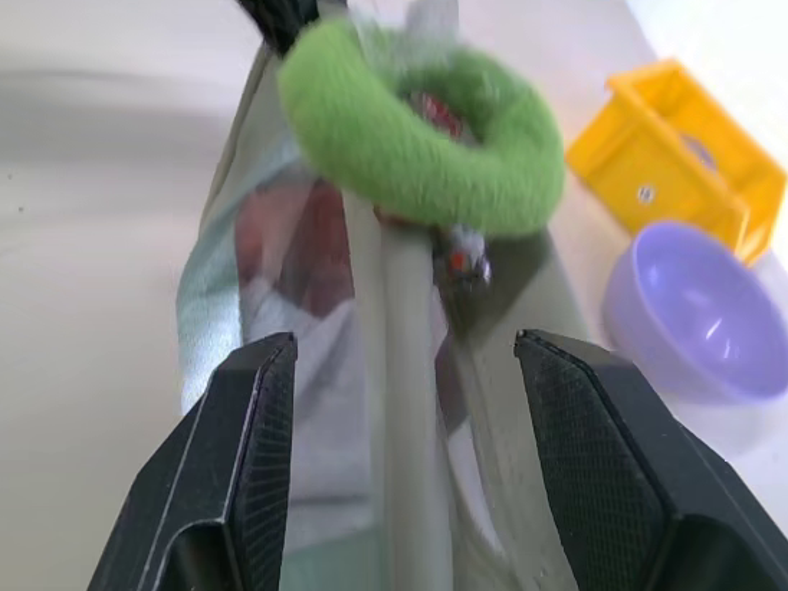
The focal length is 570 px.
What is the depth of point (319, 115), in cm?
10.6
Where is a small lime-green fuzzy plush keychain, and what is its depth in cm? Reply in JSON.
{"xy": [358, 133], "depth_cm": 10.4}
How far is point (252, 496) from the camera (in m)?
0.066
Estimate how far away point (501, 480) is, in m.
0.115
